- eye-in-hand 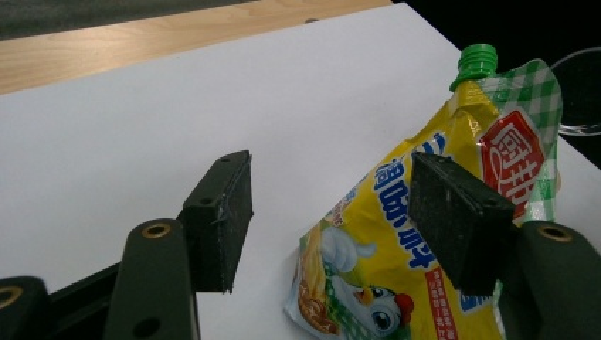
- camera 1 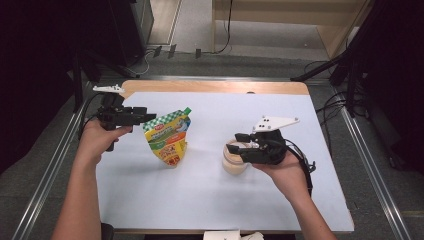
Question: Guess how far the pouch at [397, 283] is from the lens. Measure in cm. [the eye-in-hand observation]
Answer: 16.1

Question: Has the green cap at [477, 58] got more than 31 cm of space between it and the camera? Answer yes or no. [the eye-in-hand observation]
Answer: No.

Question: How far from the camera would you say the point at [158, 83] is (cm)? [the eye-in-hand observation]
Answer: 30.0

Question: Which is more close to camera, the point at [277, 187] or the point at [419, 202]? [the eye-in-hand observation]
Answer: point at [419, 202]

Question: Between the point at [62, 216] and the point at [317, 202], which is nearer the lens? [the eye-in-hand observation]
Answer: point at [62, 216]

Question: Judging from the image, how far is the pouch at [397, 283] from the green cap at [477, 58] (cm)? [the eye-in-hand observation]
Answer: 11.9

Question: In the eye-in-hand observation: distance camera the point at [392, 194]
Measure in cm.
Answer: 16.5

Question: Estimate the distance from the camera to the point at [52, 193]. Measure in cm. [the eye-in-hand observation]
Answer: 21.7

